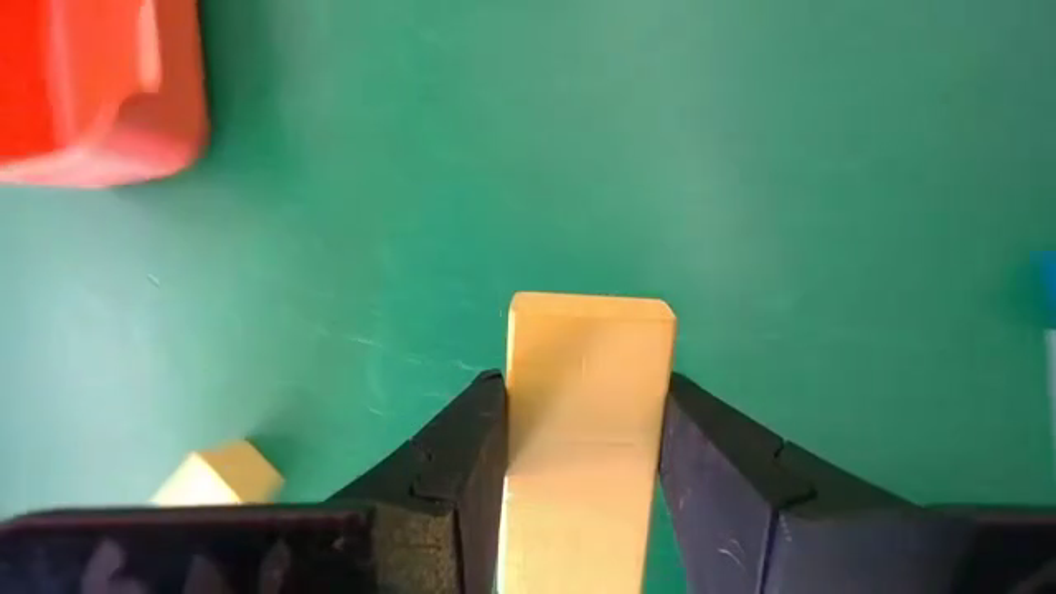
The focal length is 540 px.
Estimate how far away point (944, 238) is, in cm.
20.5
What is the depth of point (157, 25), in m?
0.229
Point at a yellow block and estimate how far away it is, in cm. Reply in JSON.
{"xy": [225, 476], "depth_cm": 23.6}
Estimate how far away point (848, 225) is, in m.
0.210
